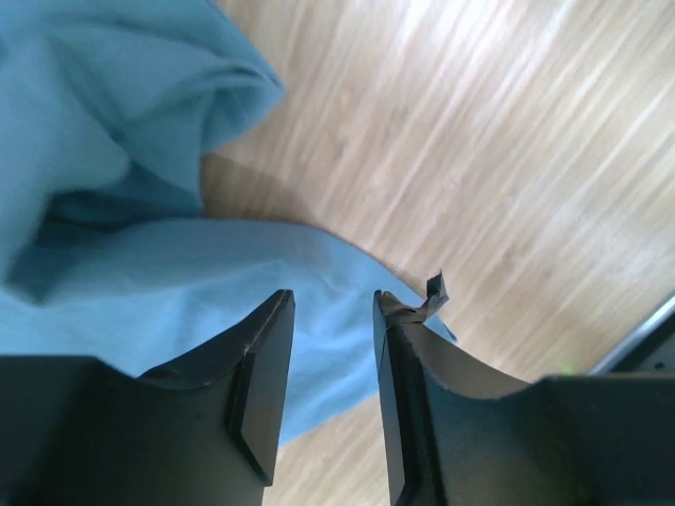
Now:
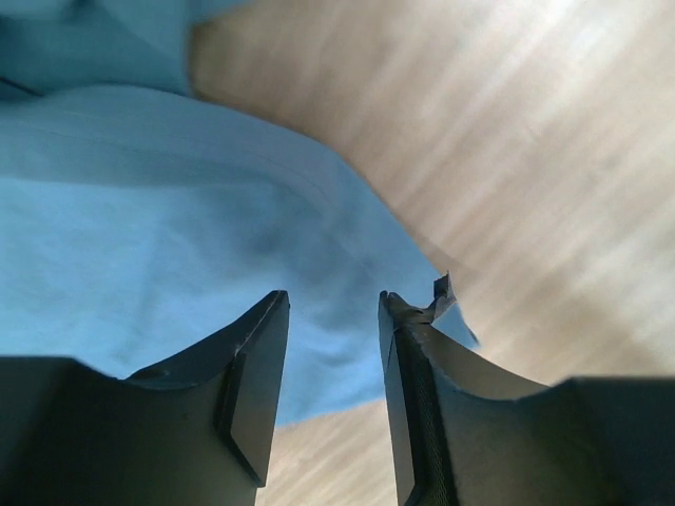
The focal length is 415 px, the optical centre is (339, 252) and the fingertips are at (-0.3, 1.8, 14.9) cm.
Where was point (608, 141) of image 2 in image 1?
[508, 179]
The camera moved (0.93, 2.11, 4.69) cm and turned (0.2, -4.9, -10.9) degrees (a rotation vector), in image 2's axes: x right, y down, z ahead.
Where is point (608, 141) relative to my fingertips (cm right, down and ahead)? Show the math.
Match in image 1: (508, 179)
Lens distortion: small
Without the rotation = (508, 179) rotated by (-0.2, 4.9, 10.9) degrees = (562, 216)
Disparity in y = 216 - 141 = 75 px
Pixels from centre = 216 - 252 = -36 px
Depth = (focal length × move down - pixels from centre × move ahead) / disparity = (415 × 2.11 - (-36) × 4.69) / 75 = (875.65 - (-168.84)) / 75 = 1044.49 / 75 = 13.9 cm
Right of the camera = (x - centre x) × depth / focal length = (608 - 339) × 13.9 / 415 = 9.0 cm
Down from the camera = (y - centre y) × depth / focal length = (141 - 252) × 13.9 / 415 = -3.7 cm
Offset = (right, down, depth) - fingertips = (9.0, -3.7, 13.9) - (-0.3, 1.8, 14.9) = (9.3, -5.5, -1.0) cm
Between the fingers? no
